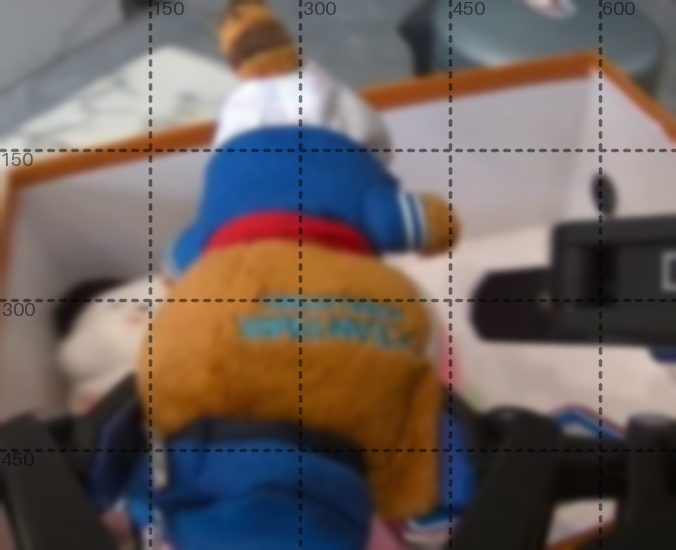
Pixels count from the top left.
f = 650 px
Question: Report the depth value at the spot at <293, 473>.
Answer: Approx. 9.9 cm

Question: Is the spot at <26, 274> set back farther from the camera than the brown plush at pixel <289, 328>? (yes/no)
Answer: Yes

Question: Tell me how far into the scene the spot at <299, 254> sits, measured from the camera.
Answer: Approx. 11.7 cm

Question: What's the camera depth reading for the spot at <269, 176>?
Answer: Approx. 13.4 cm

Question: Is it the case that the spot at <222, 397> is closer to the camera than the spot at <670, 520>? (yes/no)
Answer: No

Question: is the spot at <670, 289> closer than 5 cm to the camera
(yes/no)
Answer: No

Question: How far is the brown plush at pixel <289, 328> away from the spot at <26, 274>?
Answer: Approx. 19.5 cm

